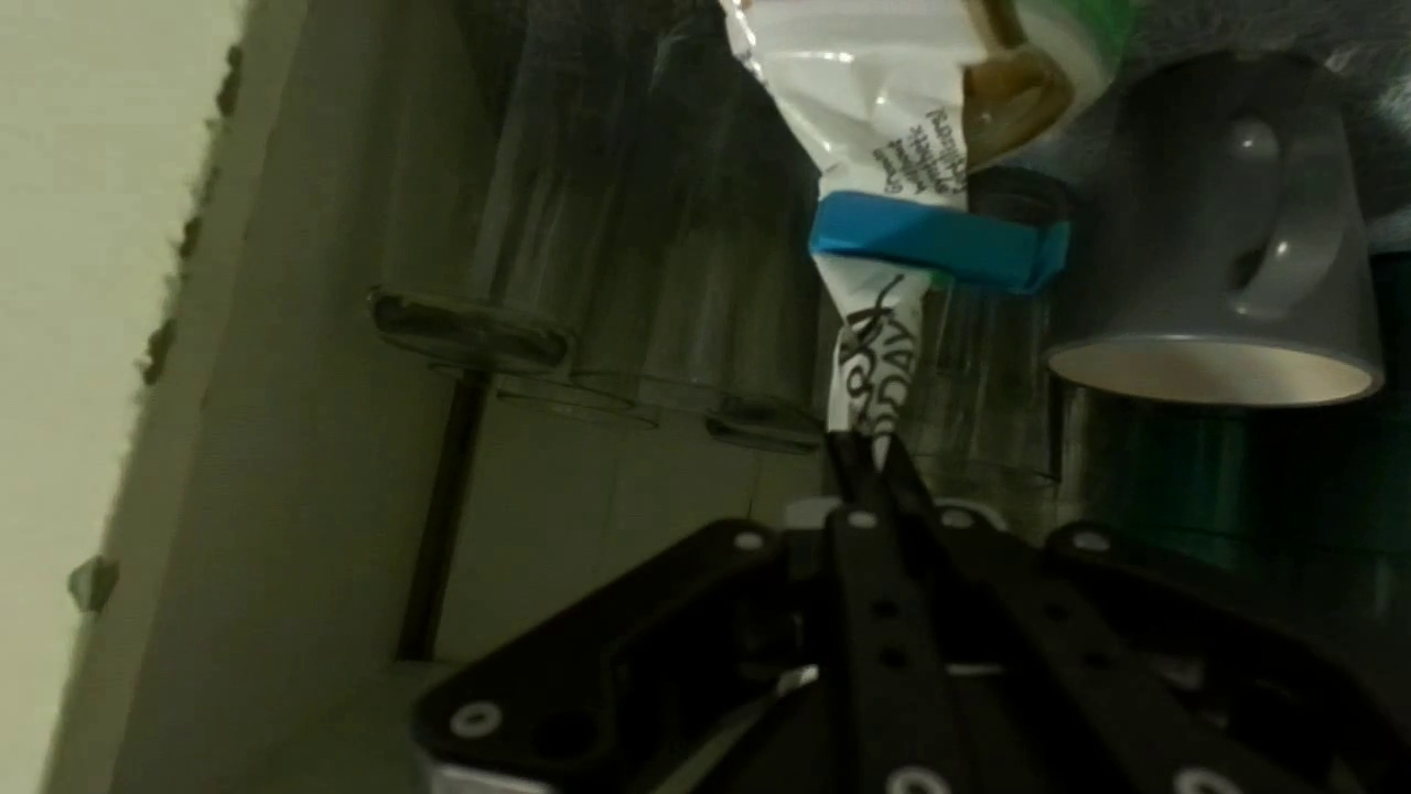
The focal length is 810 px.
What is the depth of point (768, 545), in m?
0.119
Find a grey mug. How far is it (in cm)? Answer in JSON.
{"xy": [1213, 290], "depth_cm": 22.8}
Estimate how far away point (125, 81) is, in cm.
13.3
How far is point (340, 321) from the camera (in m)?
0.243
